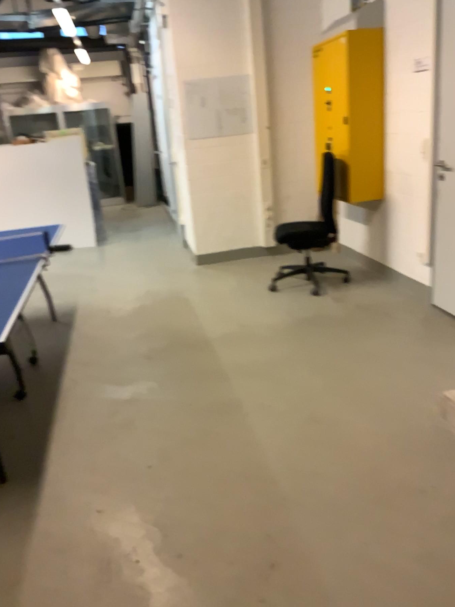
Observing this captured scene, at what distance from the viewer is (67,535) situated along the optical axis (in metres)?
2.05

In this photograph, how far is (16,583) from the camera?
1.85m

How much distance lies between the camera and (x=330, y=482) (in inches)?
87.3

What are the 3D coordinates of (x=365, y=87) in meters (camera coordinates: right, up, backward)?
(1.08, 1.69, -4.25)

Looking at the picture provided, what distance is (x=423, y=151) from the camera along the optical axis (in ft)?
12.5

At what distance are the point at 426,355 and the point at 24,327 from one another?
8.75ft

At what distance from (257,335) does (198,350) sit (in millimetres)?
438

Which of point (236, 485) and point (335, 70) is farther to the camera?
point (335, 70)

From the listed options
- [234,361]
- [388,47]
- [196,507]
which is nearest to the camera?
[196,507]

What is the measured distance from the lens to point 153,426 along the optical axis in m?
2.75

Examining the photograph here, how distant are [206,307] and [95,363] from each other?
118 cm

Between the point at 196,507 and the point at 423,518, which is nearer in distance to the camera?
the point at 423,518

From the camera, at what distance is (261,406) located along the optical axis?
2.85 m

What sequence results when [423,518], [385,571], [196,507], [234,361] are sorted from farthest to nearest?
[234,361]
[196,507]
[423,518]
[385,571]

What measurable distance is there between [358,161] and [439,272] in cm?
124

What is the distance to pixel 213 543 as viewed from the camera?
1949mm

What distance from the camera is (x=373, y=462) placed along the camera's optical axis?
232cm

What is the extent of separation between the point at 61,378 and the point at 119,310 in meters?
1.22

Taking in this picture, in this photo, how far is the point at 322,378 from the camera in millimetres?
3091

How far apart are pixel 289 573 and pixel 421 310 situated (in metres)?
2.59

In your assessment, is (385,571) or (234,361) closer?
(385,571)

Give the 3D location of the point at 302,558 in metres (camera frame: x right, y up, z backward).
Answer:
(0.25, -0.87, -1.85)

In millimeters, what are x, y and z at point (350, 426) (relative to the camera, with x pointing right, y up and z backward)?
(586, -588, -2593)
